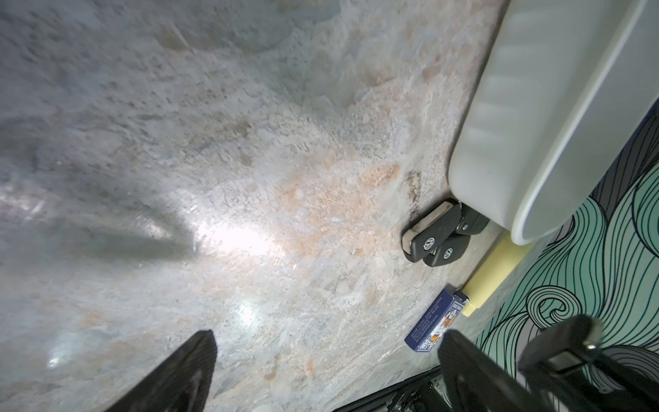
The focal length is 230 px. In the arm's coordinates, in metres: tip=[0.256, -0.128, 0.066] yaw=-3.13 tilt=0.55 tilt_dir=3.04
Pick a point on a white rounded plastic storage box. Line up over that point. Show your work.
White rounded plastic storage box: pixel (566, 95)
Going straight down, the gripper lands at: (275, 254)
Offset right in the picture ≈ 0.140 m
Offset up in the picture ≈ 0.079 m
Picture right, in the arm's axes = (cos(yaw), sin(yaw)) = (cos(-3.13), sin(-3.13)) = (-1.000, -0.012)
Picture up, in the arm's axes = (-sin(yaw), cos(yaw)) = (0.012, -1.000)
Move = offset right × picture right + offset up × picture up = 0.140 × (-1.000, -0.012) + 0.079 × (0.012, -1.000) = (-0.139, -0.081) m
New position = tip + move = (0.256, -0.128) + (-0.139, -0.081) = (0.117, -0.209) m
Length of the move = √((-0.139)² + (-0.081)²) = 0.161 m
Lined up to begin with (within 0.02 m)? 0.161 ≥ 0.02, so no
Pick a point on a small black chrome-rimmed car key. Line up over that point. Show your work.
Small black chrome-rimmed car key: pixel (438, 225)
Going straight down, the gripper lands at: (275, 254)
Offset right in the picture ≈ 0.138 m
Offset up in the picture ≈ -0.019 m (measured parallel to the ground, though from here the point appears above the landing spot)
Picture right, in the arm's axes = (cos(yaw), sin(yaw)) = (cos(-3.13), sin(-3.13)) = (-1.000, -0.012)
Picture up, in the arm's axes = (-sin(yaw), cos(yaw)) = (0.012, -1.000)
Move = offset right × picture right + offset up × picture up = 0.138 × (-1.000, -0.012) + (-0.019) × (0.012, -1.000) = (-0.138, 0.017) m
New position = tip + move = (0.256, -0.128) + (-0.138, 0.017) = (0.118, -0.111) m
Length of the move = √((-0.138)² + 0.017²) = 0.139 m
Lined up to begin with (within 0.02 m)? 0.139 ≥ 0.02, so no
